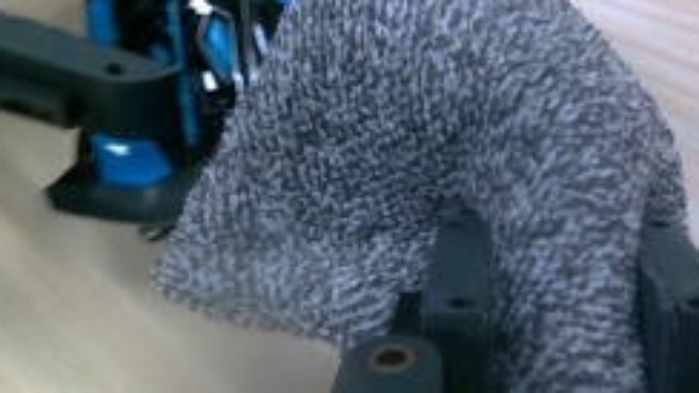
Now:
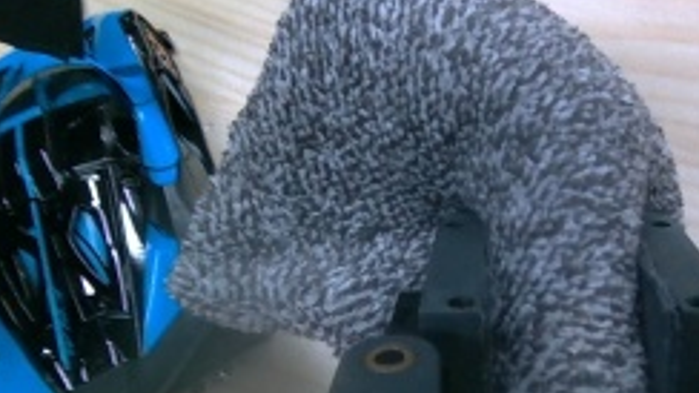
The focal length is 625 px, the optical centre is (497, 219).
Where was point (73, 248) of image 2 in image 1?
[200, 49]
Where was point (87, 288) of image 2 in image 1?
[209, 85]
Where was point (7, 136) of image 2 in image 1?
out of view
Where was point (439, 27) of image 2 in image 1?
moved
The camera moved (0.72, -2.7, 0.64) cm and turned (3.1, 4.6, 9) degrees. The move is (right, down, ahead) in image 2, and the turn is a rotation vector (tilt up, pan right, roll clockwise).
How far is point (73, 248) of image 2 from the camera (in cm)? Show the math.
In image 1: (200, 49)
Lens distortion: small
With the camera's turn undone = (200, 49) rotated by (-3.1, -4.6, -9) degrees = (118, 132)
Shift in y = 132 - 248 = -116 px
Pixels from centre = 132 - 219 = -87 px
Depth = (focal length * move down - pixels from centre * move ahead) / shift = (625 * (-2.7) - (-87) * 0.64) / (-116) = (-1687.5 - (-55.68)) / (-116) = -1631.82 / (-116) = 14.1 cm
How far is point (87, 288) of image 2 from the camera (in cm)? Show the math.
In image 1: (209, 85)
Lens distortion: small
With the camera's turn undone = (209, 85) rotated by (-3.1, -4.6, -9) degrees = (133, 167)
Shift in y = 167 - 288 = -121 px
Pixels from centre = 167 - 219 = -52 px
Depth = (focal length * move down - pixels from centre * move ahead) / shift = (625 * (-2.7) - (-52) * 0.64) / (-121) = (-1687.5 - (-33.28)) / (-121) = -1654.22 / (-121) = 13.7 cm
